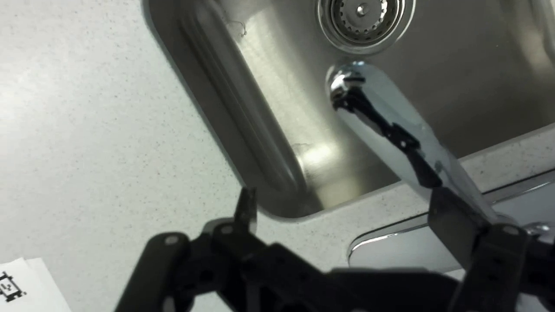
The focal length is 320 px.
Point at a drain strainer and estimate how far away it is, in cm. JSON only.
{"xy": [365, 24], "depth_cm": 40.6}
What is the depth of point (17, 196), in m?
0.359
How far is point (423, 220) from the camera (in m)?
0.295
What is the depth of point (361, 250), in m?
0.313
